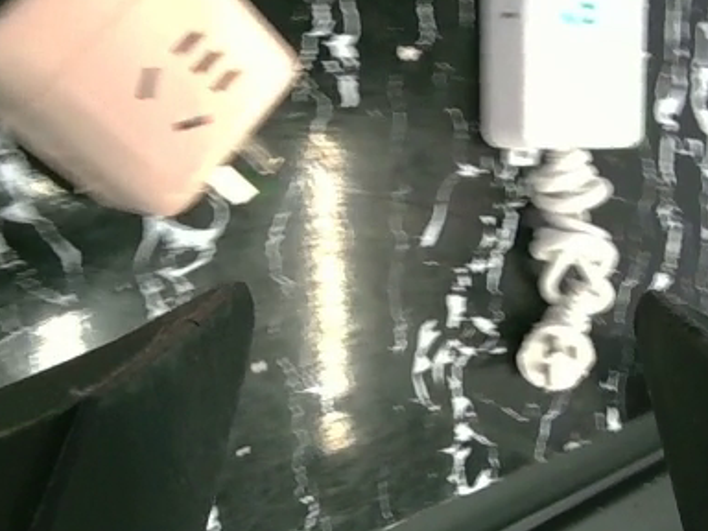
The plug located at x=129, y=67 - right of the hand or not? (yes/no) no
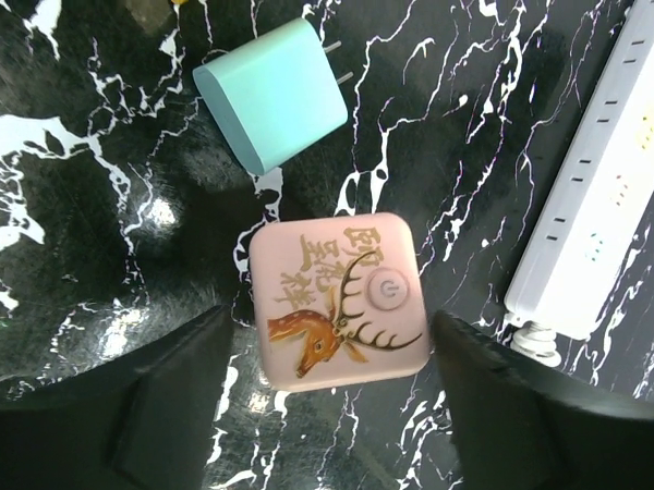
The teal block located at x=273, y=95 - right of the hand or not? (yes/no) no
